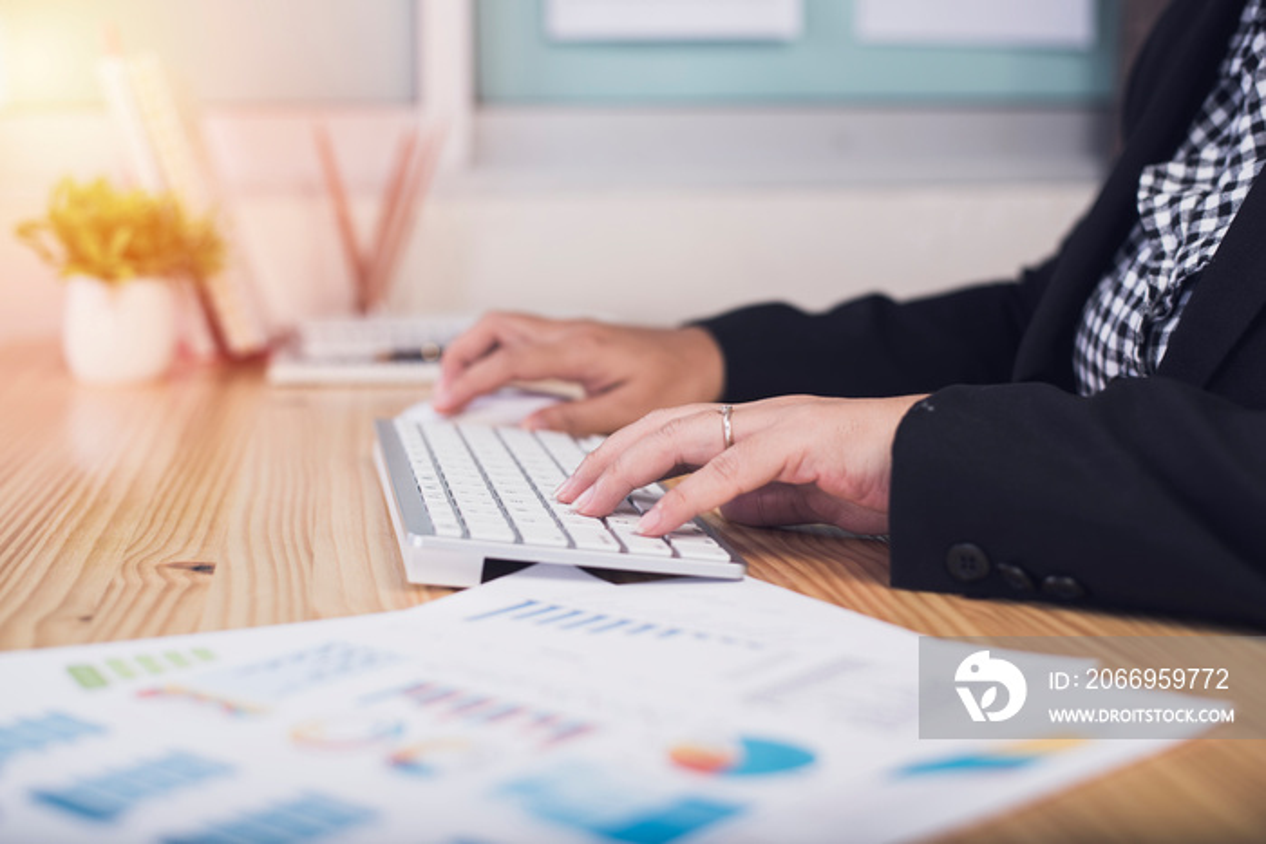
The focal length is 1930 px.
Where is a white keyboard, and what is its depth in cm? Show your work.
Location: (516, 506)
Endpoints: (378, 470), (744, 564)
Apparent span = √((744 − 378)² + (564 − 470)²) = 378 px
Physical span ≈ 14.6 cm
Depth = focal length × physical span / apparent span = 1930 × 14.6 / 378 = 74.5 cm
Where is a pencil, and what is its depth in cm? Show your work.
Location: (342, 217)
Endpoints: (319, 125), (366, 309)
Apparent span = √((366 − 319)² + (309 − 125)²) = 190 px
Physical span ≈ 13.0 cm
Depth = focal length × physical span / apparent span = 1930 × 13.0 / 190 = 132.1 cm
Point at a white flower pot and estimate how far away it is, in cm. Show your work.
Location: (118, 329)
Endpoints: (62, 333), (174, 326)
Apparent span = √((174 − 62)² + (333 − 326)²) = 112 px
Physical span ≈ 6.8 cm
Depth = focal length × physical span / apparent span = 1930 × 6.8 / 112 = 117.2 cm
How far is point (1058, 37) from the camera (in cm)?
144.6
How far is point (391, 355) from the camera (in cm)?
121.5
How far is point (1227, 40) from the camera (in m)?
0.95
